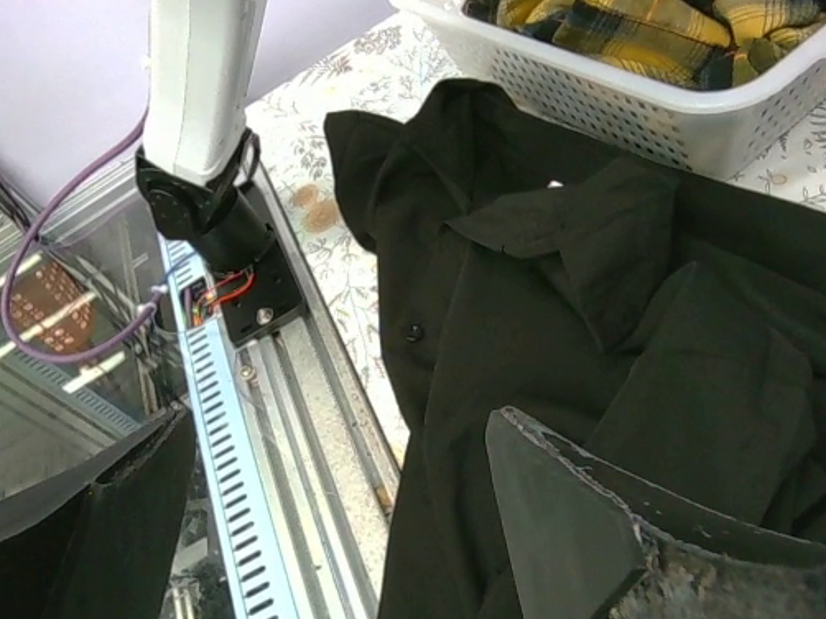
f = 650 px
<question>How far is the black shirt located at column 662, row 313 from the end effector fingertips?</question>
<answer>approximately 219 mm</answer>
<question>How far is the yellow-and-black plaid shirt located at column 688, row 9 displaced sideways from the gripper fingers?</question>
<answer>209 mm right</answer>
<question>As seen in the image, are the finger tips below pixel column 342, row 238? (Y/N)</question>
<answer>Y</answer>
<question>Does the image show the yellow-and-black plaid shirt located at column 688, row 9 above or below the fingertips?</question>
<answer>above</answer>
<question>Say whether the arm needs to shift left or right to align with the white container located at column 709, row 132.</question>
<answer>right</answer>
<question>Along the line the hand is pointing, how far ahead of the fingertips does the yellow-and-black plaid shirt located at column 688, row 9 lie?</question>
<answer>approximately 320 mm</answer>
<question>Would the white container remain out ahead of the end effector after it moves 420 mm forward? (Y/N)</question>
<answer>N</answer>
